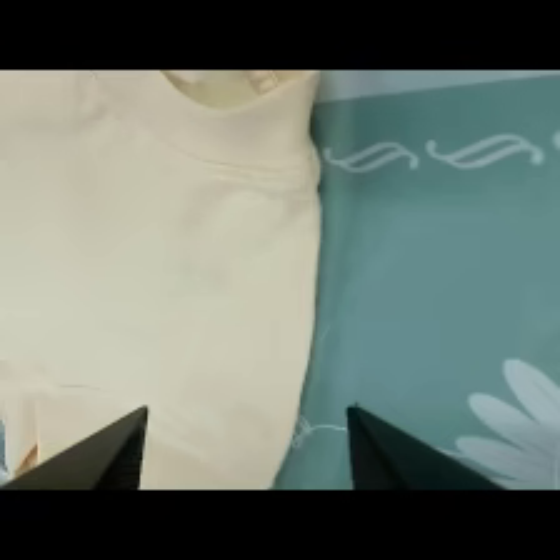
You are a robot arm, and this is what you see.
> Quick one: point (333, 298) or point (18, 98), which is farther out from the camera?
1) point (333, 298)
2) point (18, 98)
2)
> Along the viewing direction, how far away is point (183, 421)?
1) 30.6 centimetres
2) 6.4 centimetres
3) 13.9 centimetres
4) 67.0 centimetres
1)
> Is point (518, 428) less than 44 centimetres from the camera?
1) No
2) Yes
2)
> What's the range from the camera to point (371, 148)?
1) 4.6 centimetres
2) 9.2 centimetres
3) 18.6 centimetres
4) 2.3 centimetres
3)
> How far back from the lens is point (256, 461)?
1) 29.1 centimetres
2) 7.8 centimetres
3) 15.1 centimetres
1)
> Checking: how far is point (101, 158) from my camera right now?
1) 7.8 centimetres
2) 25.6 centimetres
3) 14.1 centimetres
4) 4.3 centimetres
2)
